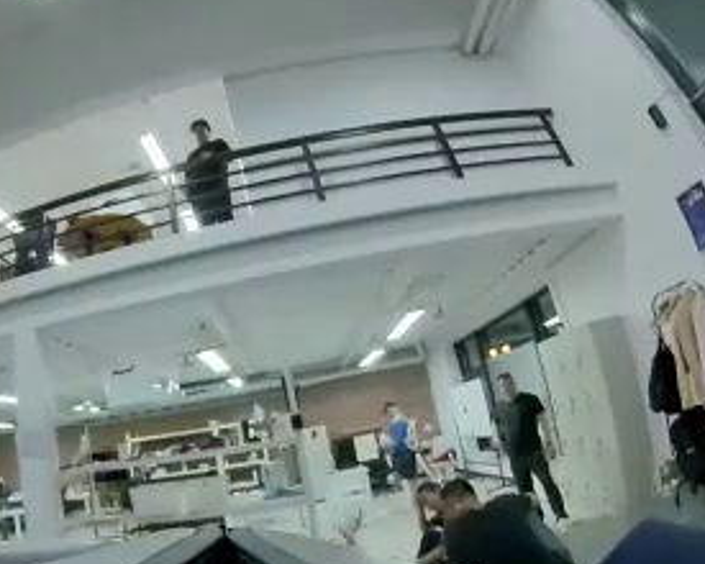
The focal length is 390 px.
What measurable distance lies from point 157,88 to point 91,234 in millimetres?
1745

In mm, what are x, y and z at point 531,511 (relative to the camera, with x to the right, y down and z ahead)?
(964, 1087, 1776)

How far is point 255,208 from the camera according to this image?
3.330 metres

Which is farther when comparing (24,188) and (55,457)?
(24,188)

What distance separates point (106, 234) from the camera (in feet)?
10.555

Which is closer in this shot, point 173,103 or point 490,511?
point 490,511

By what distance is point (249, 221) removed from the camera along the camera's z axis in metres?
2.900

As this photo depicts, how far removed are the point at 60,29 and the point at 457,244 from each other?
14.988ft

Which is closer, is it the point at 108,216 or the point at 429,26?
the point at 108,216

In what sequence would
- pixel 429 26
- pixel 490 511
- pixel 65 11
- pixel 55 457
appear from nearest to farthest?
pixel 490 511 → pixel 55 457 → pixel 65 11 → pixel 429 26

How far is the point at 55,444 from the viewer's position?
2.214 metres

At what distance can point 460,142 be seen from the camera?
3.851 metres

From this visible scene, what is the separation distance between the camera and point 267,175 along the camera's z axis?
3446mm

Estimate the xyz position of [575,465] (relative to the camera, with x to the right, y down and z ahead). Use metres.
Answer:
(2.384, 1.743, 3.708)

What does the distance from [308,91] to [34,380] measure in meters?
3.827

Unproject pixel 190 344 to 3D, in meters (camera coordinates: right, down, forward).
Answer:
(-2.010, 0.778, 4.549)

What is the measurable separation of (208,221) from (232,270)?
746mm

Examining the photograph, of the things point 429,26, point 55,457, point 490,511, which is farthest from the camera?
point 429,26

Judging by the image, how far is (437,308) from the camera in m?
4.918

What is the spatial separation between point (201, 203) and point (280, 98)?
148.0 cm

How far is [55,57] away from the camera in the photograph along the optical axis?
3168 mm

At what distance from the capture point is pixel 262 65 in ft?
12.851

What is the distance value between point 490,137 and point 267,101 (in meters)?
2.235
